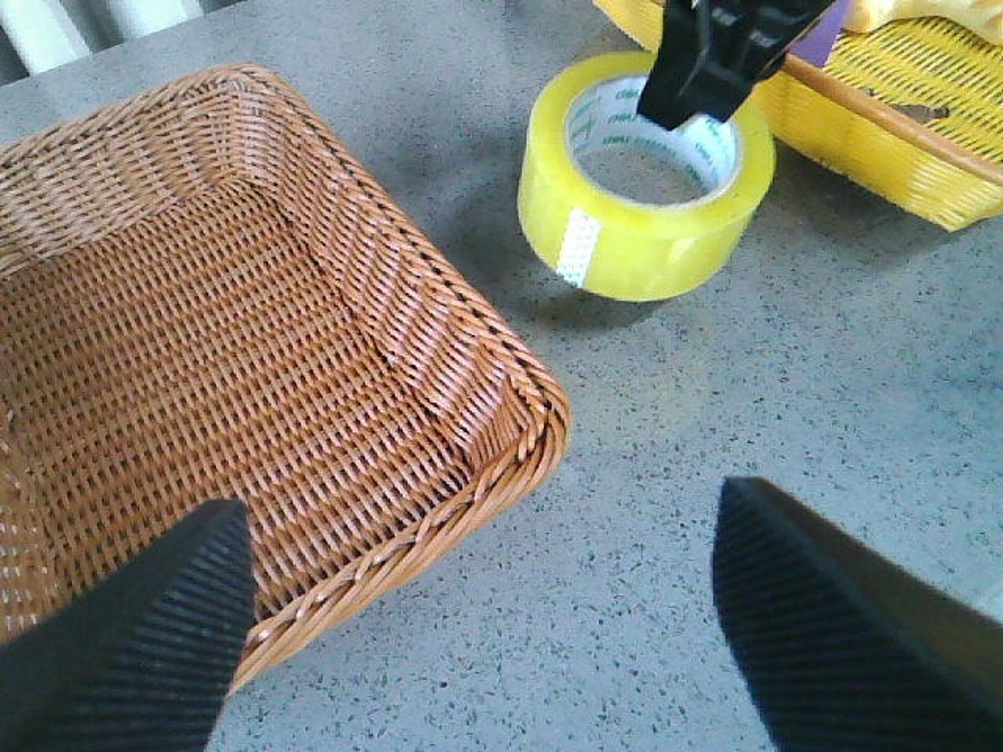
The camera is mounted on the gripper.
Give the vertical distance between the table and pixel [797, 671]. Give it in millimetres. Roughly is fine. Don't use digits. Two hundred twenty-one millimetres
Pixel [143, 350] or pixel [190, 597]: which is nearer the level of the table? Pixel [143, 350]
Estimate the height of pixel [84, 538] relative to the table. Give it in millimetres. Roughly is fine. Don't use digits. Sixteen millimetres
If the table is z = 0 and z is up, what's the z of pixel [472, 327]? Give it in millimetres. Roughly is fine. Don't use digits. Sixty-two millimetres
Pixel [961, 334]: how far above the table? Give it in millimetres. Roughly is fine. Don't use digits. Zero millimetres
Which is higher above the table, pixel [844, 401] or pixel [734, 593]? Pixel [734, 593]
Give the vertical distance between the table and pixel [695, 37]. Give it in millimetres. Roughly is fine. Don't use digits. One hundred forty-four millimetres
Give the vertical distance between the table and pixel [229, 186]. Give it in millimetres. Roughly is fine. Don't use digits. Sixteen millimetres
